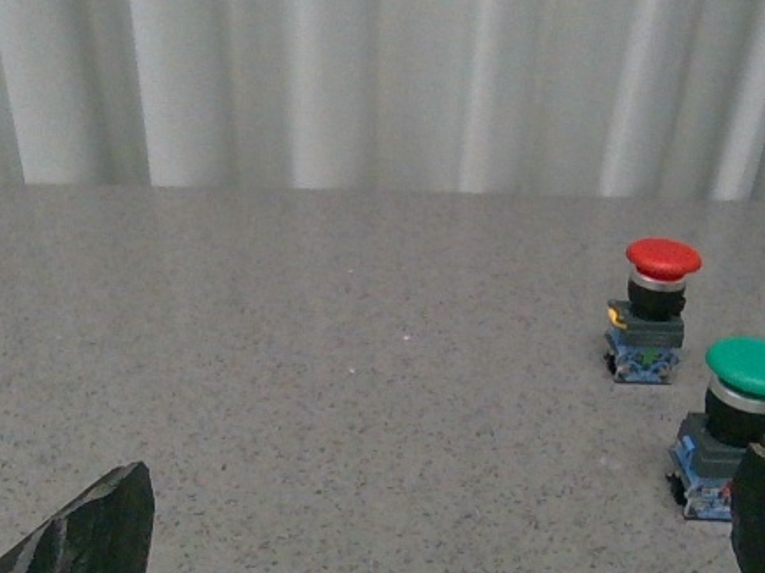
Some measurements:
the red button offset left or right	right: 143mm
